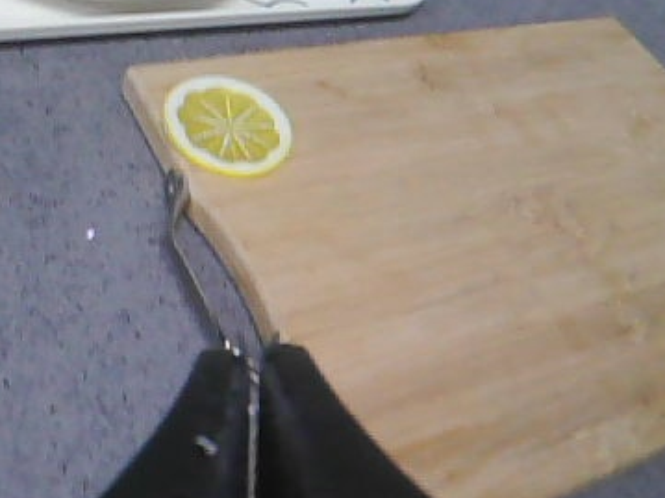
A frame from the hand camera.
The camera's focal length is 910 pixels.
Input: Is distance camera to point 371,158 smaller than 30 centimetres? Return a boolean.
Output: false
